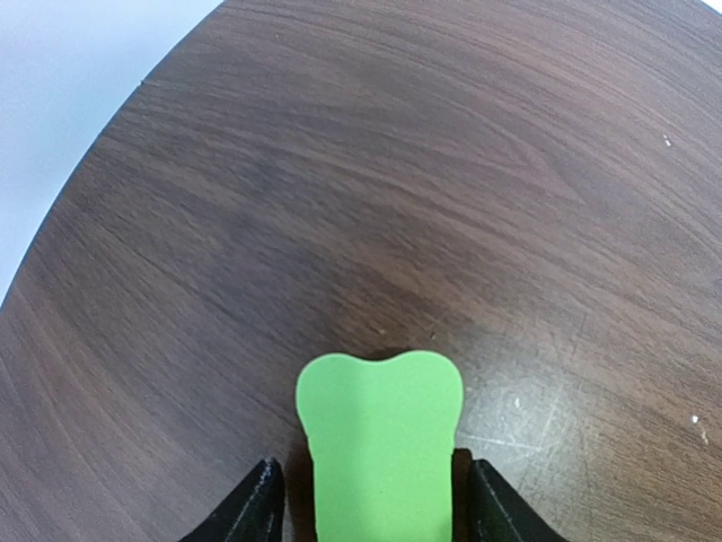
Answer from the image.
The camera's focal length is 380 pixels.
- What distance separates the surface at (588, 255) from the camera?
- About 11.0 cm.
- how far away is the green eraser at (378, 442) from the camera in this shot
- Maybe 8.3 cm.
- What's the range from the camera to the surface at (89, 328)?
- 11.7 cm from the camera.
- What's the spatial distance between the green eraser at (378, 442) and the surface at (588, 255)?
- Just about 8.7 cm.
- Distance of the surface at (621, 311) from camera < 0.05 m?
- No
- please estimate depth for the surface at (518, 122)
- Estimated at 12.5 cm.
